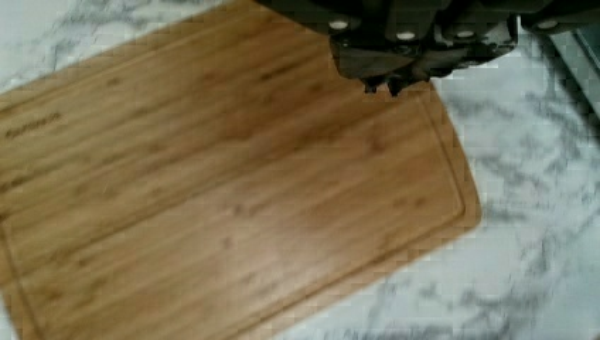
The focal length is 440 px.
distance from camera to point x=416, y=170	16 in.
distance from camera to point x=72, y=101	16 in.
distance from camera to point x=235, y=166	16 in.
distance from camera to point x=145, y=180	15 in.
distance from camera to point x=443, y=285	16 in.
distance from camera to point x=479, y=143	17 in.
